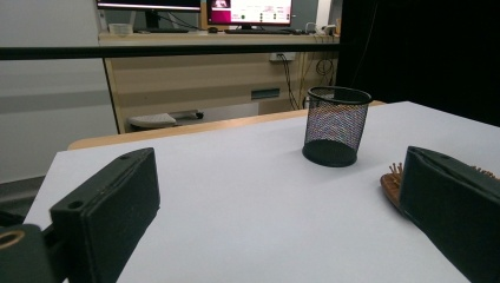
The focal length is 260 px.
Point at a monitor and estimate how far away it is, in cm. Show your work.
Pixel: (247, 14)
Edge pixels: (206, 14), (290, 14)
Apparent size = 290 - 206 = 84 px
Physical size ~ 59.5 cm
Depth = focal length * physical size / apparent size = 260 * 59.5 / 84 = 184.2 cm
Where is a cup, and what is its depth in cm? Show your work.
Pixel: (337, 111)
Edge pixels: (306, 122), (362, 131)
Apparent size = sqrt((362 - 306)**2 + (131 - 122)**2) = 57 px
Physical size ~ 7.8 cm
Depth = focal length * physical size / apparent size = 260 * 7.8 / 57 = 35.6 cm
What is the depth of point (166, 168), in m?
0.36
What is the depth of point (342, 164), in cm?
37.1
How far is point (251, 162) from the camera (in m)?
0.38
